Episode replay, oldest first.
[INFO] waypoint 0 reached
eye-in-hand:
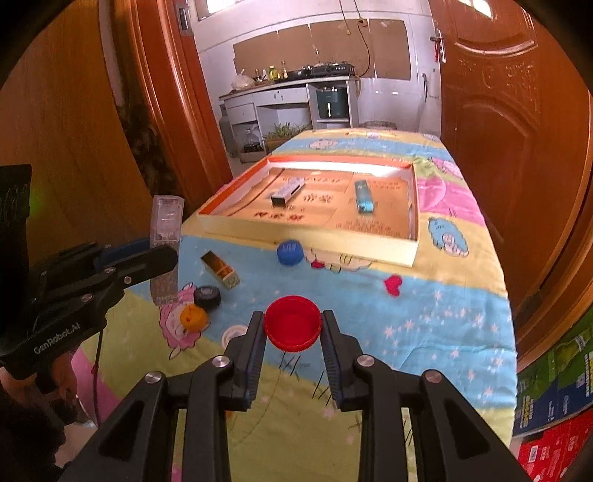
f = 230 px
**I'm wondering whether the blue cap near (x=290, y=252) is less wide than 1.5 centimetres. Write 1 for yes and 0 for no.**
0

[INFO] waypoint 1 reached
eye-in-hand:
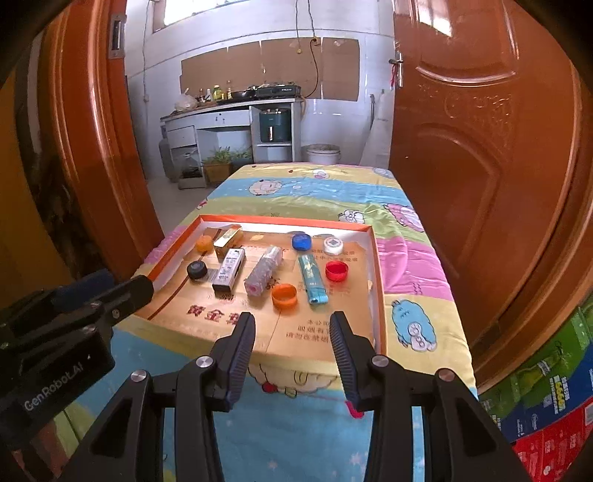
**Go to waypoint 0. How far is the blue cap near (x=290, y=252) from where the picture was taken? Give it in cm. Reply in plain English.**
From where the picture was taken, the blue cap near (x=290, y=252) is about 25.2 centimetres away.

